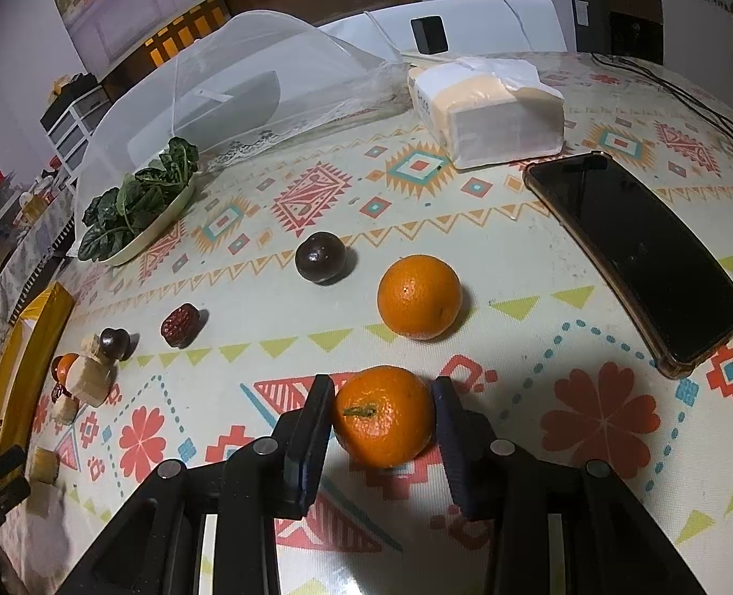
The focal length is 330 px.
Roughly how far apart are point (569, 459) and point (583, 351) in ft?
0.158

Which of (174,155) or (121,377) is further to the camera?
(174,155)

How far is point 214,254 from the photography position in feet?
0.834

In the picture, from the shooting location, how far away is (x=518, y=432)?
0.359ft

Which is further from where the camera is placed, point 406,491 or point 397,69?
point 397,69

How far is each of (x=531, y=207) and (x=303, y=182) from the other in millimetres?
195

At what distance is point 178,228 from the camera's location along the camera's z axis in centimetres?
32.0

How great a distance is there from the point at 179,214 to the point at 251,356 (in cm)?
27.7

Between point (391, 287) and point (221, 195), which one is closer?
point (391, 287)

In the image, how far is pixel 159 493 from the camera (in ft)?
0.180

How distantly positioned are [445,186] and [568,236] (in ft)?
0.306

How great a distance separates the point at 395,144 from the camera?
278 millimetres

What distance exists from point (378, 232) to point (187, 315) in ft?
0.448

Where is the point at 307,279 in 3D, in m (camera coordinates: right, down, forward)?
(-0.034, -0.010, 0.187)

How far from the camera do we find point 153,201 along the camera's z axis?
0.969 ft

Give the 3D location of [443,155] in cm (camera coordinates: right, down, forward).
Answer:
(6.2, -11.5, 24.4)

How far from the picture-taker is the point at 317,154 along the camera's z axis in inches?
12.37

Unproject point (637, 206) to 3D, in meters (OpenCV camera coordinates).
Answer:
(0.158, -0.054, 0.138)

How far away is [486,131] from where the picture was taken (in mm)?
192

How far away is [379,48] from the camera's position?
2.177 ft

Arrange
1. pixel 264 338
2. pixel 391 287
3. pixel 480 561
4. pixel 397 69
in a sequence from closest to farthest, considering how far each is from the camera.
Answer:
pixel 480 561 → pixel 391 287 → pixel 264 338 → pixel 397 69

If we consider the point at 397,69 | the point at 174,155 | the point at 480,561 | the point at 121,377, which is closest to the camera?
the point at 480,561

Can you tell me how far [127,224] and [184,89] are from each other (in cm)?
28.1
